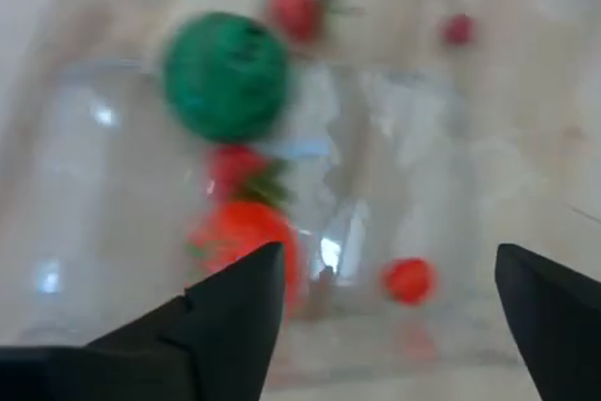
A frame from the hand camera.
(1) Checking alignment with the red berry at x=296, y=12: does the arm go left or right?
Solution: left
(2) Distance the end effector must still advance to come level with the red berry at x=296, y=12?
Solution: 15.8 centimetres
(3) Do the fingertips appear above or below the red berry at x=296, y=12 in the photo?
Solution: below
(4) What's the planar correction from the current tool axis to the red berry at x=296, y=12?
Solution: 4.3 centimetres to the left, then 6.6 centimetres up
